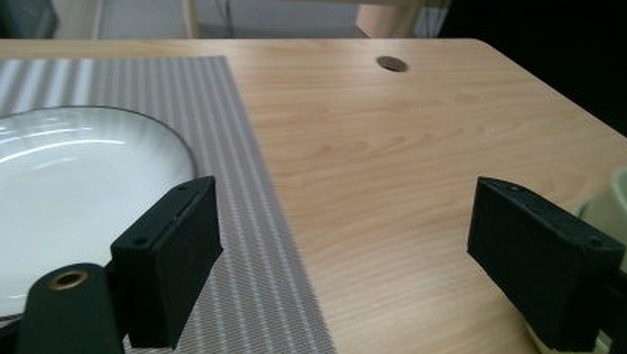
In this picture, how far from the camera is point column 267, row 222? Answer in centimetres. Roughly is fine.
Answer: 26 cm
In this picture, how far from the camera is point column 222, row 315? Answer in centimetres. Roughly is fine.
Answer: 21 cm
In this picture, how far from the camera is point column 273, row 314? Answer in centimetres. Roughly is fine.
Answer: 22 cm
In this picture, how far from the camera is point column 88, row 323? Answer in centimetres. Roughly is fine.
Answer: 5 cm
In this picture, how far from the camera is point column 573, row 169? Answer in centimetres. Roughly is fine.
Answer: 39 cm
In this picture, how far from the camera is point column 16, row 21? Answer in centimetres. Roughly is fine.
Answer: 116 cm
